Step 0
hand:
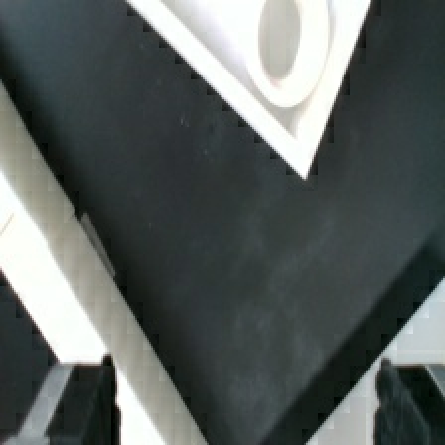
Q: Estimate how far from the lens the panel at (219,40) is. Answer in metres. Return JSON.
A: {"result_m": 0.149}
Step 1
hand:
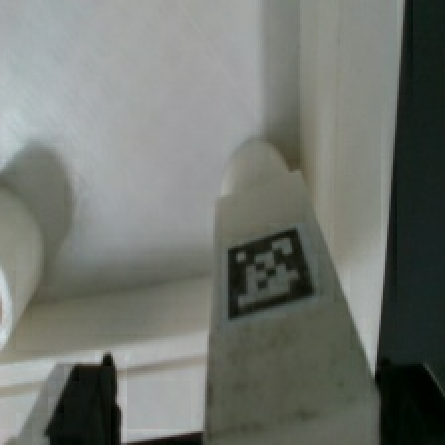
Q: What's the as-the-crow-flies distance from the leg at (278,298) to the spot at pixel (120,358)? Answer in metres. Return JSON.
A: {"result_m": 0.079}
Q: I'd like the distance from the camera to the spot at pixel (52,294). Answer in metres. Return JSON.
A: {"result_m": 0.146}
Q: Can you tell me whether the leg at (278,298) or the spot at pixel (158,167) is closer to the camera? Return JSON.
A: {"result": "leg at (278,298)"}
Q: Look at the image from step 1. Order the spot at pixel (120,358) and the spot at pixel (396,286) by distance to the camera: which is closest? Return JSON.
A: {"result": "spot at pixel (120,358)"}
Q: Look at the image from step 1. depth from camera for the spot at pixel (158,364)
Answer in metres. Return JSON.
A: {"result_m": 0.128}
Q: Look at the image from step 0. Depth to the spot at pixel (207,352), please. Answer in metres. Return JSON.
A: {"result_m": 0.183}
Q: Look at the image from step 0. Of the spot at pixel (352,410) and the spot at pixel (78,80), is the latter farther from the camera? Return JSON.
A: {"result": false}
